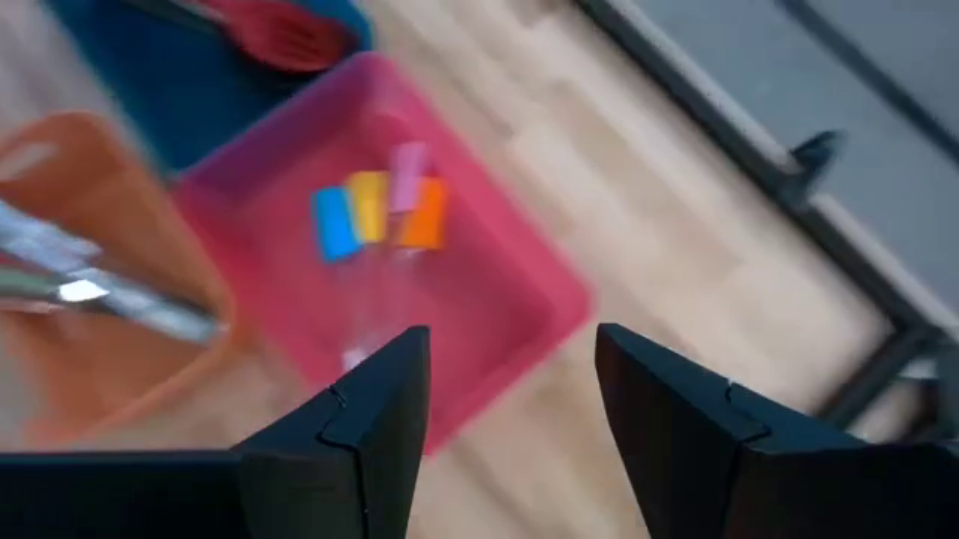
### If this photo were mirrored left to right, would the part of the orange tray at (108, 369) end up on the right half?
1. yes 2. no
1. yes

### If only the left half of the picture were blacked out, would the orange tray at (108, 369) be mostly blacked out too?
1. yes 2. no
1. yes

